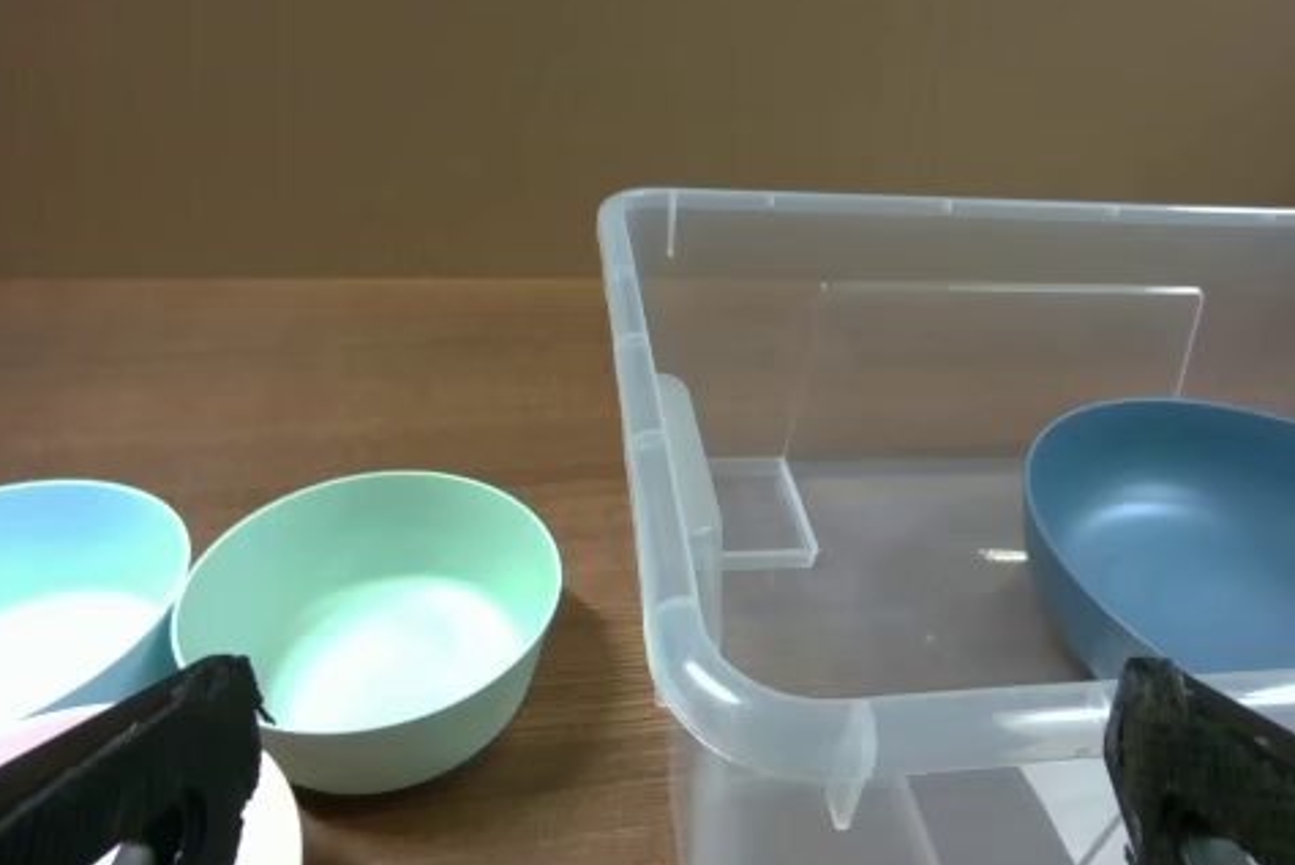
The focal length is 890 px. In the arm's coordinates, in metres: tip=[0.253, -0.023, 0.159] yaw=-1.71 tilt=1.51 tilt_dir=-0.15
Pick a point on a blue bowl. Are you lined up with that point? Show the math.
Blue bowl: at (1247, 549)
Where the gripper would land, going straight down: below the picture
Offset right in the picture ≈ 0.244 m
Offset up in the picture ≈ 0.217 m
Picture right, in the arm's axes = (cos(yaw), sin(yaw)) = (cos(-1.71), sin(-1.71)) = (-0.139, -0.990)
Picture up, in the arm's axes = (-sin(yaw), cos(yaw)) = (0.990, -0.139)
Move = offset right × picture right + offset up × picture up = 0.244 × (-0.139, -0.990) + 0.217 × (0.990, -0.139) = (0.181, -0.272) m
Target = tip + move = (0.253, -0.023) + (0.181, -0.272) = (0.434, -0.295) m
Distance to move = √(0.181² + (-0.272)²) = 0.327 m
Lined up (within 0.02 m)? 0.327 ≥ 0.02, so no
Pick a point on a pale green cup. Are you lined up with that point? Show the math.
Pale green cup: at (374, 588)
Where the gripper would land, going straight down: below the picture
Offset right in the picture ≈ -0.108 m
Offset up in the picture ≈ 0.191 m
Picture right, in the arm's axes = (cos(yaw), sin(yaw)) = (cos(-1.71), sin(-1.71)) = (-0.139, -0.990)
Picture up, in the arm's axes = (-sin(yaw), cos(yaw)) = (0.990, -0.139)
Move = offset right × picture right + offset up × picture up = -0.108 × (-0.139, -0.990) + 0.191 × (0.990, -0.139) = (0.204, 0.080) m
Target = tip + move = (0.253, -0.023) + (0.204, 0.080) = (0.457, 0.057) m
Distance to move = √(0.204² + 0.080²) = 0.219 m
Lined up (within 0.02 m)? 0.219 ≥ 0.02, so no
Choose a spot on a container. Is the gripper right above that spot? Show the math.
Container: at (865, 334)
Where the gripper would land, going straight down: below the picture
Offset right in the picture ≈ 0.088 m
Offset up in the picture ≈ 0.294 m
Picture right, in the arm's axes = (cos(yaw), sin(yaw)) = (cos(-1.71), sin(-1.71)) = (-0.139, -0.990)
Picture up, in the arm's axes = (-sin(yaw), cos(yaw)) = (0.990, -0.139)
Move = offset right × picture right + offset up × picture up = 0.088 × (-0.139, -0.990) + 0.294 × (0.990, -0.139) = (0.279, -0.128) m
Target = tip + move = (0.253, -0.023) + (0.279, -0.128) = (0.532, -0.151) m
Distance to move = √(0.279² + (-0.128)²) = 0.307 m
Lined up (within 0.02 m)? 0.307 ≥ 0.02, so no
